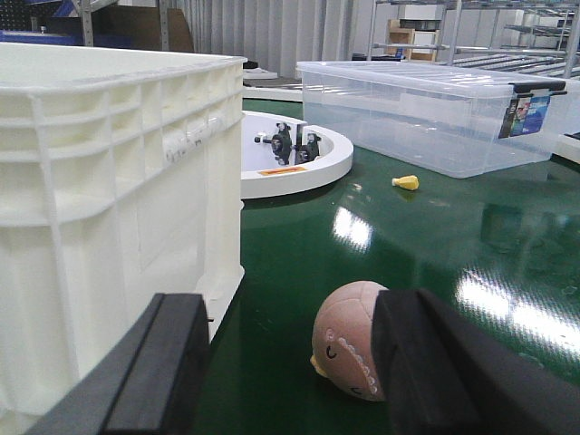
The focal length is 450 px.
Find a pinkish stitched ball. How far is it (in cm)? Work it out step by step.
Location: (341, 358)
Opposite edges: (347, 392), (349, 283)
Size in the image = √((349 − 347)² + (392 − 283)²) = 109 px
True size ≈ 7.2 cm
Distance from the camera = focal length × true size / size in the image = 450 × 7.2 / 109 = 29.7 cm
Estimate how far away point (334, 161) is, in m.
0.781
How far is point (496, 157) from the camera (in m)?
0.897
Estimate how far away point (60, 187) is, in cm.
17.7
